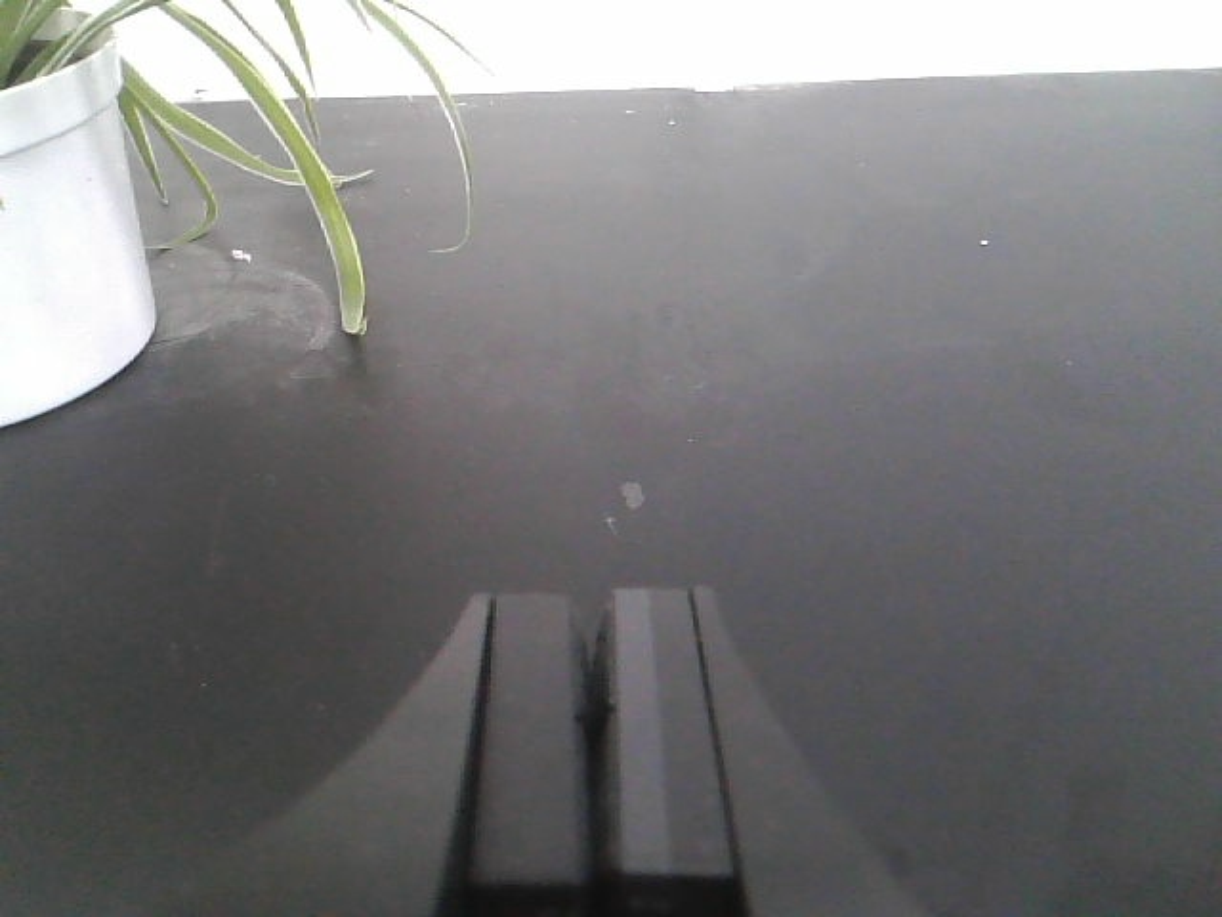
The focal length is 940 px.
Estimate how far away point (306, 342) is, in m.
0.438
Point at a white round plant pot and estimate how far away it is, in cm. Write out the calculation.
Pixel: (79, 316)
Edges: (77, 62), (77, 396)
Size in the image = 396 - 62 = 334 px
True size ~ 13.6 cm
Depth = focal length * true size / size in the image = 940 * 13.6 / 334 = 38.3 cm
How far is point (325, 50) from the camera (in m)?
0.724
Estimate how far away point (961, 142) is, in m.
0.614
